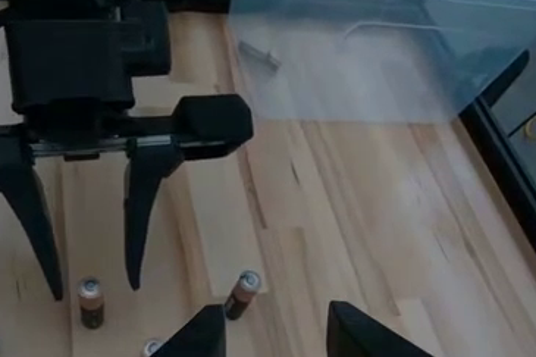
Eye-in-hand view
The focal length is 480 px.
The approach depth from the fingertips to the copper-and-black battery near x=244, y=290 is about sixteen centimetres.
